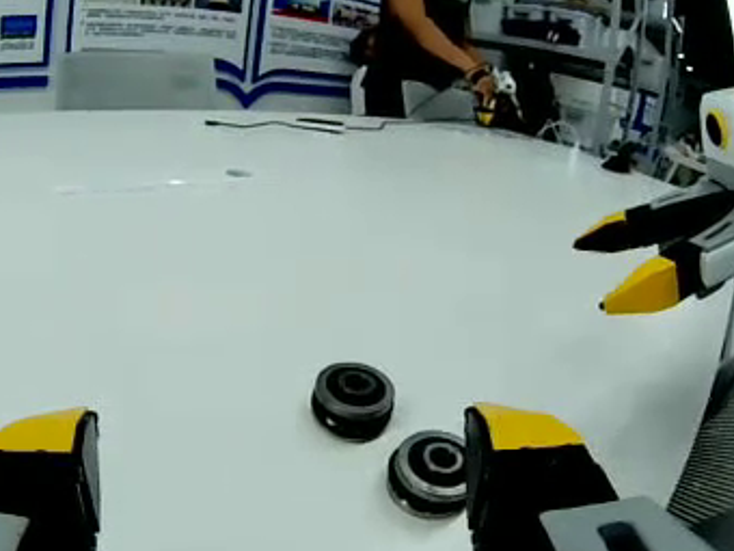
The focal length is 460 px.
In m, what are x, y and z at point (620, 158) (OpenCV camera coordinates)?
(0.902, -0.355, 1.382)

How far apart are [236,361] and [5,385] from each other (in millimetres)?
134

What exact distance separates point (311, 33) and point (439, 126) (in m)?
1.34

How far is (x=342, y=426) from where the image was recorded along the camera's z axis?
21.9 centimetres

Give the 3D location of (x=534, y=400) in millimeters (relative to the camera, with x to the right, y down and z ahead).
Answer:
(109, 82, 274)

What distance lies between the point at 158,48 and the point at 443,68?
138.3cm

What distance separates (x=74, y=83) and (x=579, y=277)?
1.09 meters

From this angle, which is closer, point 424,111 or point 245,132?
point 245,132

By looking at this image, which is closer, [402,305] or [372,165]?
[402,305]

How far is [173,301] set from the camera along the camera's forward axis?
29.6 cm

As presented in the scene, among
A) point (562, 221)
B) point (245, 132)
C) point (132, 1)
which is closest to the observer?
point (562, 221)

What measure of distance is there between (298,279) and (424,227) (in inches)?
8.31

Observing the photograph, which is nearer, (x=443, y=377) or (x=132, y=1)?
(x=443, y=377)

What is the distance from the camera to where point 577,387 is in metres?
0.29

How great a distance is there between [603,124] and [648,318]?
2177 mm

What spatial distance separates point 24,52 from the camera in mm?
1430

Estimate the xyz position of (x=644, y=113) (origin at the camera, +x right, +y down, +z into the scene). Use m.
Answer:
(2.726, -1.357, 3.580)

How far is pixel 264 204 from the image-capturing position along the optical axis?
508 mm

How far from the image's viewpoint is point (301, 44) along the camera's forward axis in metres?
2.35

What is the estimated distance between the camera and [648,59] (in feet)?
8.91

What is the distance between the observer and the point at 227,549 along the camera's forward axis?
0.15 m

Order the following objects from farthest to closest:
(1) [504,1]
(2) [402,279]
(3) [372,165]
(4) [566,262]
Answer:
1. (1) [504,1]
2. (3) [372,165]
3. (4) [566,262]
4. (2) [402,279]

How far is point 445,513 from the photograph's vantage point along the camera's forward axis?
18.5cm
